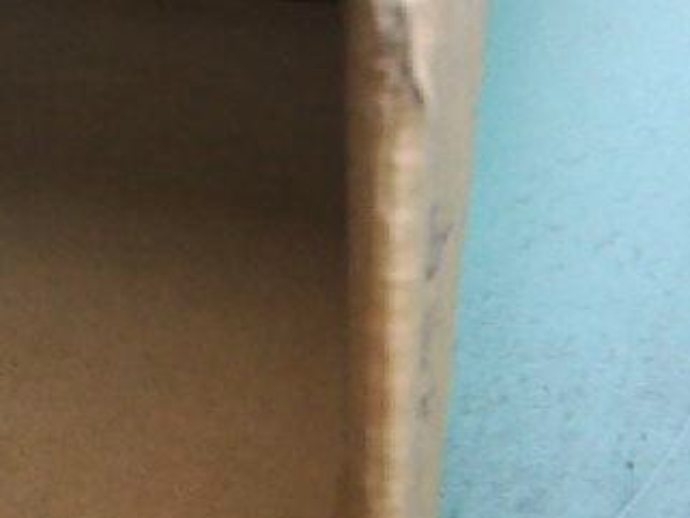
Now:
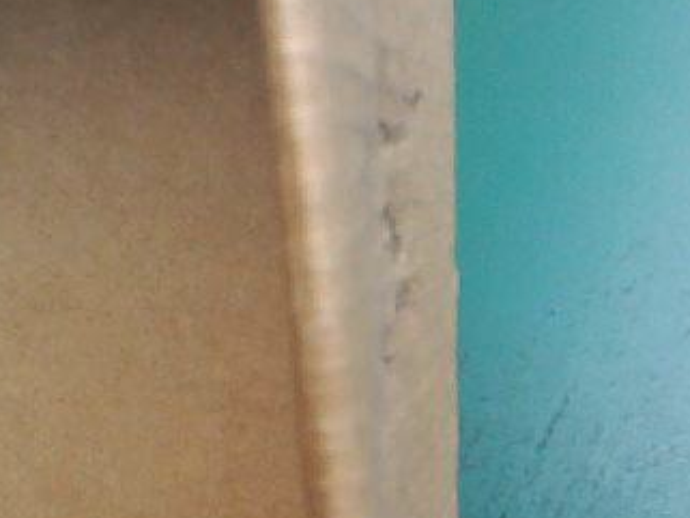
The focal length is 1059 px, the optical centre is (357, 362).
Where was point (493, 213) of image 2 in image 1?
hidden
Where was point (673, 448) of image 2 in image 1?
[528, 378]
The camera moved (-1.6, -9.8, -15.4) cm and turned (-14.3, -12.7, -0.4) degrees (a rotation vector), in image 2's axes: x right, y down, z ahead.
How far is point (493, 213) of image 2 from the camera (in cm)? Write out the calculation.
Match in image 1: hidden, so can't triangulate
Depth ≈ 47.6 cm
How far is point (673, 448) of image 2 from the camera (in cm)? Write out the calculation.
Match in image 1: (528, 378)
Lens distortion: small
Without the rotation = (528, 378) rotated by (14.3, 12.7, 0.4) degrees = (793, 102)
Parallax in y = 102 - 448 = -346 px
Pixels from centre = 102 - 362 = -260 px
Depth = (focal length · move down - pixels from centre · move ahead) / parallax = (1059 · (-9.8) - (-260) · (-15.4)) / (-346) = (-10378.2 - 4004) / (-346) = -14382.2 / (-346) = 41.6 cm
